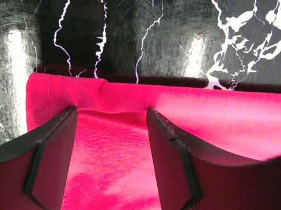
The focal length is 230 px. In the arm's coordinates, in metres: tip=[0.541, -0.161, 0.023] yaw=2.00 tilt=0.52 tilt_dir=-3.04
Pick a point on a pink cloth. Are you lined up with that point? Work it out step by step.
Pink cloth: at (204, 128)
Where the gripper would land: (110, 113)
Offset right in the picture: about 0.070 m
Offset up in the picture: about -0.017 m
Picture right, in the arm's axes = (cos(yaw), sin(yaw)) = (cos(2.00), sin(2.00)) = (-0.416, 0.909)
Picture up, in the arm's axes = (-sin(yaw), cos(yaw)) = (-0.909, -0.416)
Move = offset right * picture right + offset up * picture up = 0.070 * (-0.416, 0.909) + (-0.017) * (-0.909, -0.416) = (-0.014, 0.071) m
New position = tip + move = (0.541, -0.161) + (-0.014, 0.071) = (0.527, -0.090) m
Length of the move = sqrt((-0.014)^2 + 0.071^2) = 0.072 m
Lined up (within 0.02 m)? 0.072 >= 0.02, so no
